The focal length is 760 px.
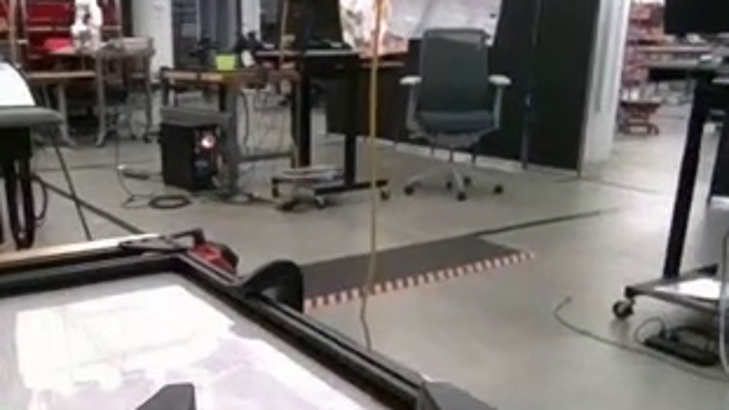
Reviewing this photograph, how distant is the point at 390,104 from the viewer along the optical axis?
5.801 m

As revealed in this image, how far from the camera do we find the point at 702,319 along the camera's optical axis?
321.3 centimetres

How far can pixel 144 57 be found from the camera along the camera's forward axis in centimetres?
528.4

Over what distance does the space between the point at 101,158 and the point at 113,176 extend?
0.408 meters

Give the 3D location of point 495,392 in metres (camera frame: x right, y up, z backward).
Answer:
(0.418, -0.611, -2.525)

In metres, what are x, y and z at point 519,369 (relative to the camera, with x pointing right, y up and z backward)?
(0.527, -0.574, -2.725)

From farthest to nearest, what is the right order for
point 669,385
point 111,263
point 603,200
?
point 603,200 → point 669,385 → point 111,263

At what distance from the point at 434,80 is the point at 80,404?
15.238 feet

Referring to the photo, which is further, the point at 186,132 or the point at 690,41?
the point at 186,132

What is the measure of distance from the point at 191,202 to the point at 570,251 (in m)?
2.268

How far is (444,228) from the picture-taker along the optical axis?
457.5 centimetres

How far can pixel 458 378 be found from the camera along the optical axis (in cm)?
262.7

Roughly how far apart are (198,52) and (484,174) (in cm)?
227.4

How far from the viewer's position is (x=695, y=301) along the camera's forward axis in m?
3.100

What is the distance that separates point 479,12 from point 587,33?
78.5 cm

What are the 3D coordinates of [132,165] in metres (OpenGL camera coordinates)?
(-1.647, 0.290, -5.288)

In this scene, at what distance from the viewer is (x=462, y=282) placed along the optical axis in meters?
3.644

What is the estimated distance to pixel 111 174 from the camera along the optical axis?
510.0 cm

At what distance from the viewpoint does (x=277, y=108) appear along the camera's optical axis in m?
5.537

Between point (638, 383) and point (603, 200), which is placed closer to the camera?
point (638, 383)

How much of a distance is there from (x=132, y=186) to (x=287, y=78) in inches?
48.08

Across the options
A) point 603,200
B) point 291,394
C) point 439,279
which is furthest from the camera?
point 603,200

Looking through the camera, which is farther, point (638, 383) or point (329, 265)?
point (329, 265)
